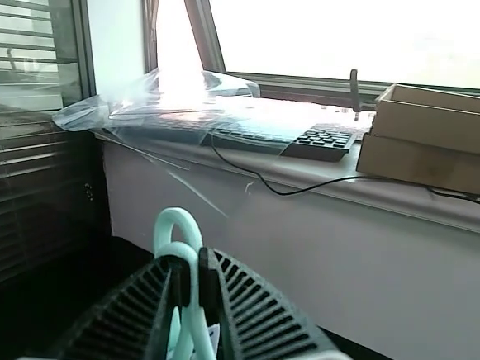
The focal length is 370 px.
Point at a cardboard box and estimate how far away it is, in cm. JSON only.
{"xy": [431, 165], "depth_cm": 43.4}
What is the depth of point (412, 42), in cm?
73.6
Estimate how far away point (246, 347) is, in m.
0.086
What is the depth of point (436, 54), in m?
0.717
